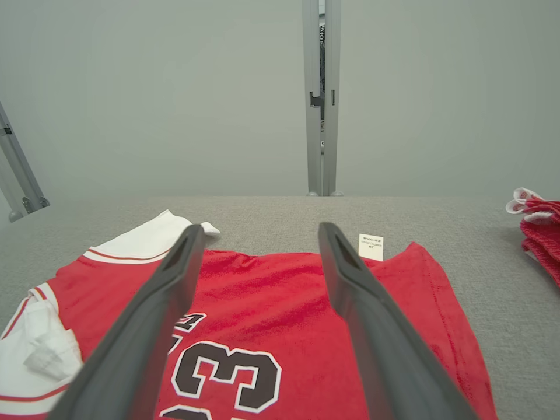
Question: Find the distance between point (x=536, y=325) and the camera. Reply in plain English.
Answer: From the viewpoint of this photo, point (x=536, y=325) is 24.5 cm away.

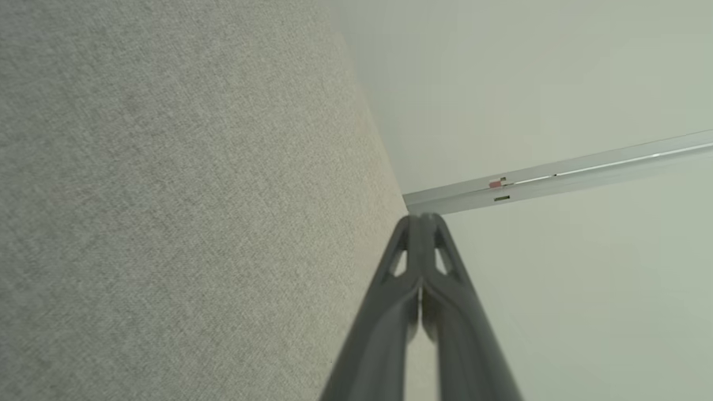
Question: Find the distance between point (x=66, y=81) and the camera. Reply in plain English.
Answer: From the viewpoint of this photo, point (x=66, y=81) is 15.7 cm away.

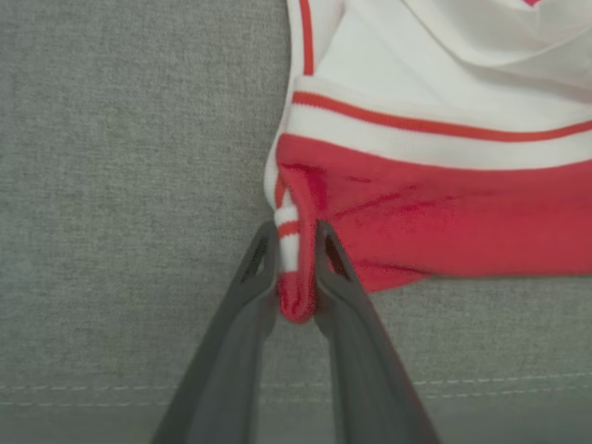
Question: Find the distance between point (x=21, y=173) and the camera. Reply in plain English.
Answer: From the viewpoint of this photo, point (x=21, y=173) is 10.7 cm away.

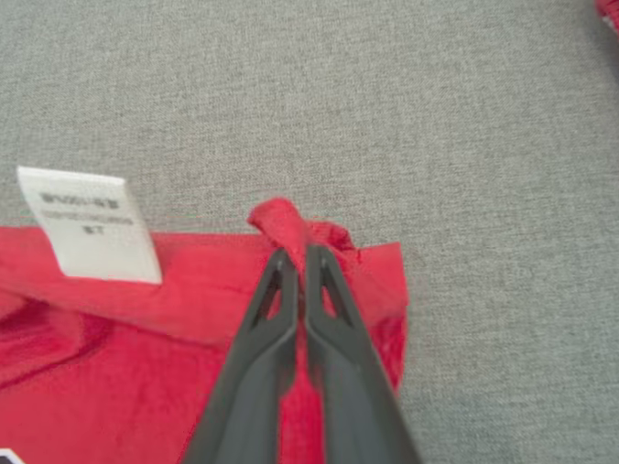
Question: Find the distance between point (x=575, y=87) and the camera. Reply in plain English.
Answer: From the viewpoint of this photo, point (x=575, y=87) is 18.4 cm away.

